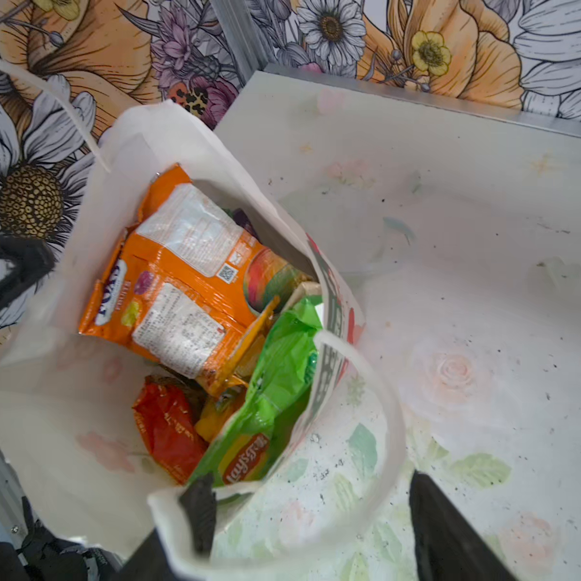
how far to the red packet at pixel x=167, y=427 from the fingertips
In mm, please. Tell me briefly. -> 180 millimeters away.
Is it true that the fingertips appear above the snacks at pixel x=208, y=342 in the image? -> No.
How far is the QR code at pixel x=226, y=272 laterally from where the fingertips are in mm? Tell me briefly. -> 59 millimeters to the left, approximately.
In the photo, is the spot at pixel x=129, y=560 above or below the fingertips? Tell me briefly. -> In the photo, the spot at pixel x=129, y=560 is below the fingertips.
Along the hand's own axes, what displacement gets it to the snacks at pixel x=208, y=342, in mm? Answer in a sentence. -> The TCP reaches the snacks at pixel x=208, y=342 after a tool-frame translation of 71 millimeters to the left, 38 millimeters down and 138 millimeters forward.
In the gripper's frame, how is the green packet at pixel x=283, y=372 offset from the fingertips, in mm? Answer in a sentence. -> Go 15 millimeters to the left, 38 millimeters down and 104 millimeters forward.
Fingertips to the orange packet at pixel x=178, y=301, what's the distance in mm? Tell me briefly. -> 182 millimeters from the fingertips.
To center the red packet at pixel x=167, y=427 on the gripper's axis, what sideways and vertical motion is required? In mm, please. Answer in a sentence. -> The alignment correction needed for the red packet at pixel x=167, y=427 in the gripper's own frame is 103 millimeters to the left and 93 millimeters down.
